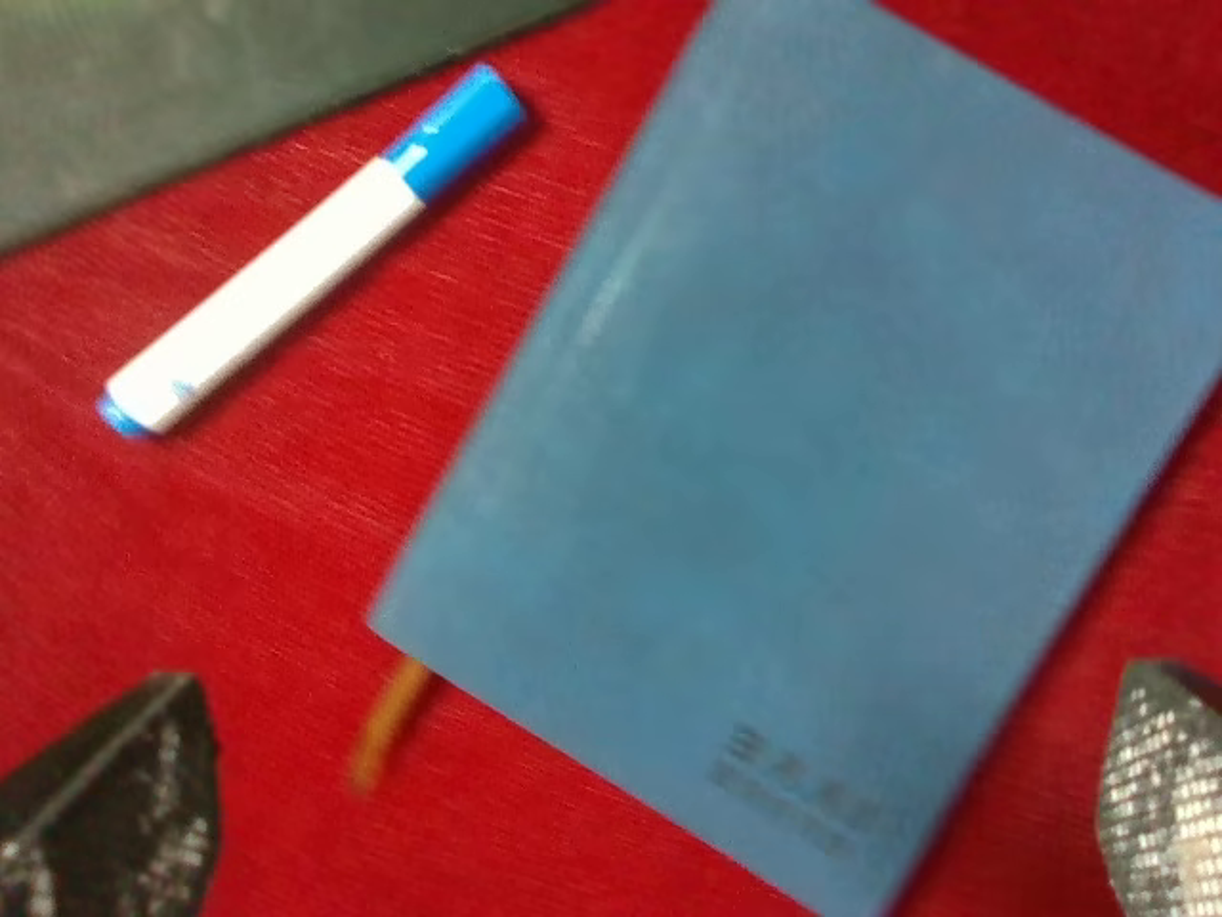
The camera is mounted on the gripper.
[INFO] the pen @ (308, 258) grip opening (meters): 0.02
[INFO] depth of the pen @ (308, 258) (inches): 12
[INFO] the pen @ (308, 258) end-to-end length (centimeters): 14
